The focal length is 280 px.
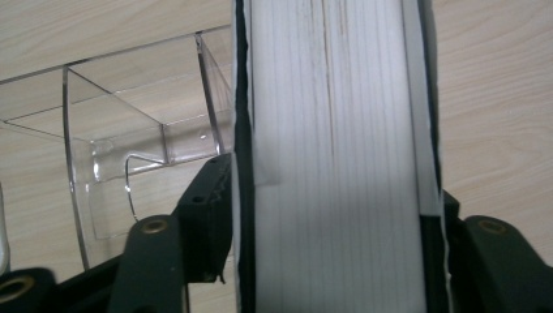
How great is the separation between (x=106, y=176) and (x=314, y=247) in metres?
0.271

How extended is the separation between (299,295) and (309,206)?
0.021 m

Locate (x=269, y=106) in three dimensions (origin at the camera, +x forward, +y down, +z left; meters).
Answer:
(0.070, -0.012, 0.002)

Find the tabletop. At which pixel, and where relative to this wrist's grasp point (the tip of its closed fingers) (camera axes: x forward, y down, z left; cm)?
(496, 84), offset (15.8, -7.8, -20.3)

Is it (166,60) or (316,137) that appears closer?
(316,137)

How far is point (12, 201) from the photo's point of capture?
274 millimetres

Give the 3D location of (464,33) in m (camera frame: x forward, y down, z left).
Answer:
(0.280, -0.123, -0.188)

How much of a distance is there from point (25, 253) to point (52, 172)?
0.079 metres

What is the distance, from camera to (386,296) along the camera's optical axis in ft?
0.211

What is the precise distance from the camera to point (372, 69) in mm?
69

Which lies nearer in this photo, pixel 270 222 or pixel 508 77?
pixel 270 222

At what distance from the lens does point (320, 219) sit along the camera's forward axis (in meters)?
0.067

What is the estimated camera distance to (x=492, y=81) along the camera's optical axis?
10.71 inches

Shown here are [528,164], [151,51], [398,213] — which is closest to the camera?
[398,213]

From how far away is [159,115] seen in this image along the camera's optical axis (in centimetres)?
28.0

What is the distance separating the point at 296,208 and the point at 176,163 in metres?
0.229

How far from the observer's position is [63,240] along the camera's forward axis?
267 millimetres

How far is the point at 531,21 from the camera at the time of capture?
0.278 metres
